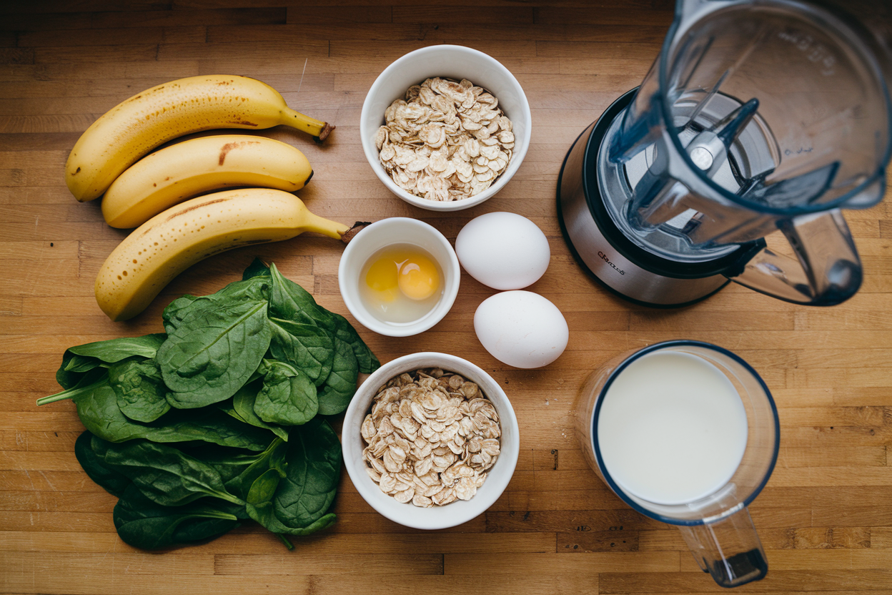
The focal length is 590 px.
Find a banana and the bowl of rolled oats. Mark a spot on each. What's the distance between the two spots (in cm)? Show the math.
Banana: pixel (172, 123), depth: about 39.4 cm
Bowl of rolled oats: pixel (430, 440), depth: about 36.4 cm
Offset in the image plane: about 26.8 cm
Depth offset = 39.4 - 36.4 = 3.0 cm
Distance = sqrt(offset in the image plane^2 + depth offset^2) = sqrt(26.8^2 + 3.0^2) = 27.0 cm
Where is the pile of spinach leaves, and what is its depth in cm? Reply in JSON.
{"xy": [219, 412], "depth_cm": 37.3}
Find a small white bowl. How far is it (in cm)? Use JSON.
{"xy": [409, 508], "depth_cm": 35.9}
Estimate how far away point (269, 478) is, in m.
0.366
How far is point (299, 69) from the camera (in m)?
0.411
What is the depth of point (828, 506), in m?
0.403
